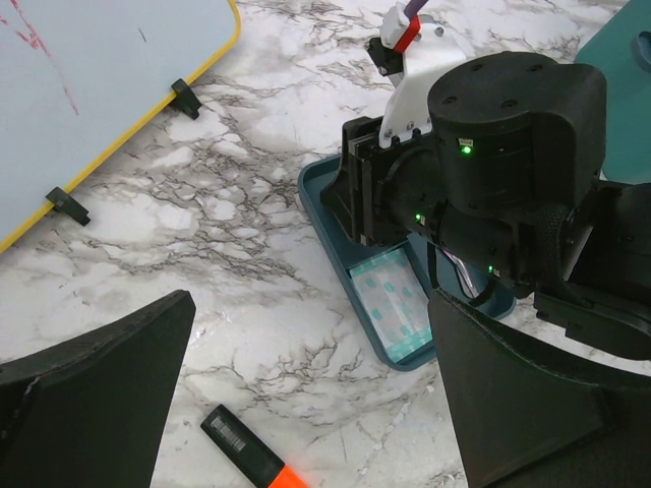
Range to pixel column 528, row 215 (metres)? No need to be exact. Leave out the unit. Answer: 0.20
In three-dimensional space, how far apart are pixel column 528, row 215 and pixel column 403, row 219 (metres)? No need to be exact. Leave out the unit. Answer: 0.09
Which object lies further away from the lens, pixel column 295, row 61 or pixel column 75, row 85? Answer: pixel column 295, row 61
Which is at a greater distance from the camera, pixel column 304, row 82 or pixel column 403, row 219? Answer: pixel column 304, row 82
